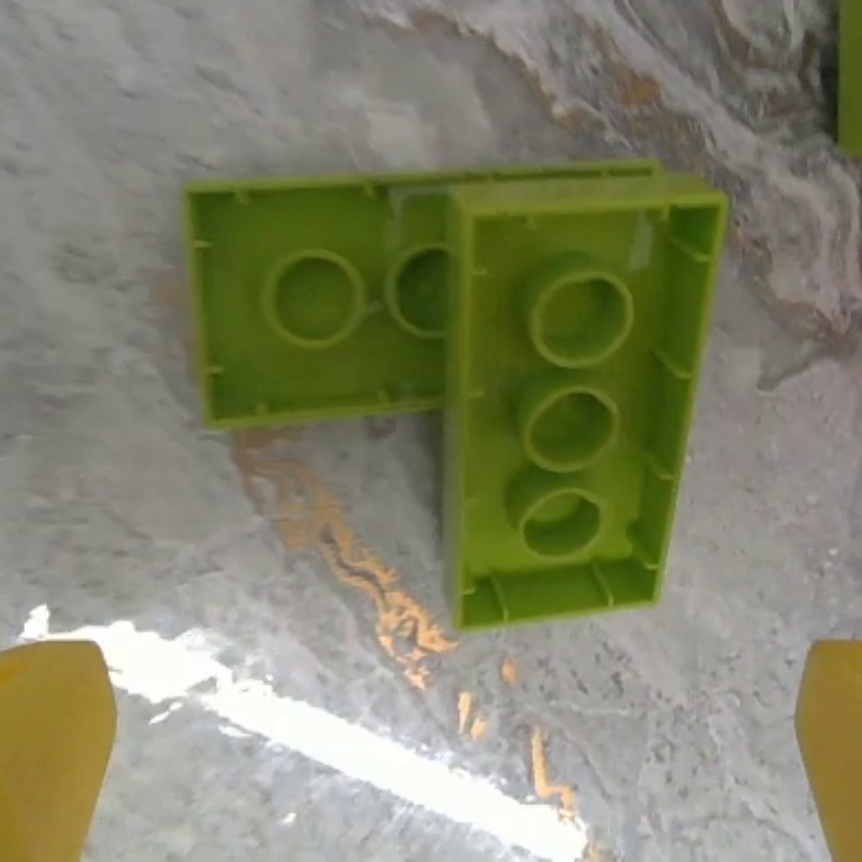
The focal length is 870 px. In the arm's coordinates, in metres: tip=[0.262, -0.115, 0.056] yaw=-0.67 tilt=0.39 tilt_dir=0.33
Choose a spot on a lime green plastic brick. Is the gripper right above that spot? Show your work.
Lime green plastic brick: pixel (580, 297)
Spot straight below the gripper: (393, 559)
Error right in the picture ≈ 0.021 m
Error up in the picture ≈ 0.041 m
Picture right, in the arm's axes = (cos(yaw), sin(yaw)) = (cos(-0.67), sin(-0.67)) = (0.784, -0.621)
Picture up, in the arm's axes = (-sin(yaw), cos(yaw)) = (0.621, 0.784)
Move = error right × picture right + error up × picture up = 0.021 × (0.784, -0.621) + 0.041 × (0.621, 0.784) = (0.042, 0.019) m
Target = tip + move = (0.262, -0.115) + (0.042, 0.019) = (0.304, -0.096) m
Distance to move = √(0.042² + 0.019²) = 0.046 m
Lined up (within 0.02 m)? 0.046 ≥ 0.02, so no
